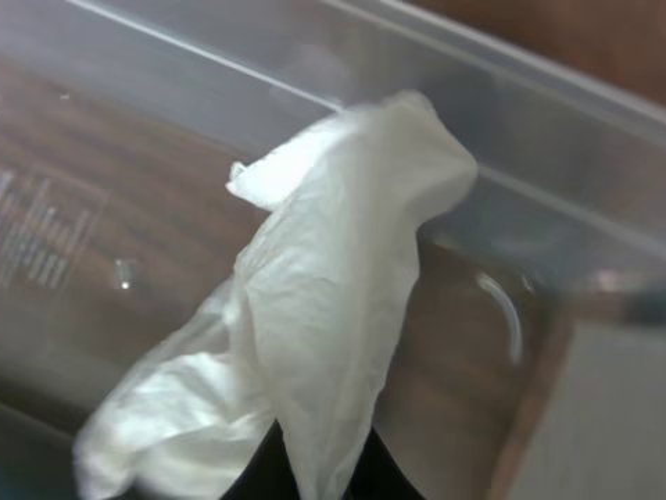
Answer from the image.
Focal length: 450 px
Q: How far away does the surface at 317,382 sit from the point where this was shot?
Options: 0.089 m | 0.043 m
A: 0.089 m
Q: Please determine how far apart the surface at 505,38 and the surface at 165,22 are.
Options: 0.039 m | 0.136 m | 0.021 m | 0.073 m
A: 0.136 m
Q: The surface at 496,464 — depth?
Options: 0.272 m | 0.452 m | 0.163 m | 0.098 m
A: 0.163 m
